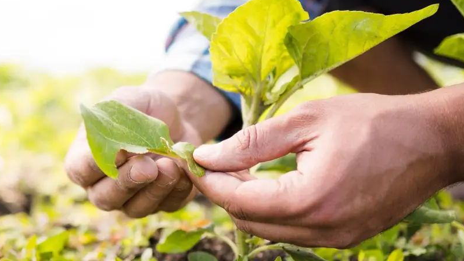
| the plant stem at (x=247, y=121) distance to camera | 50 cm |
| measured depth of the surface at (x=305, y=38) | 45 cm |
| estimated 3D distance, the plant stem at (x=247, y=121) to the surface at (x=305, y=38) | 8 cm |
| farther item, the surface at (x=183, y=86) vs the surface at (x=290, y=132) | the surface at (x=183, y=86) |
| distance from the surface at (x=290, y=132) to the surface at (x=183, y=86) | 20 cm |
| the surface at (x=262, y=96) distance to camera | 50 cm |
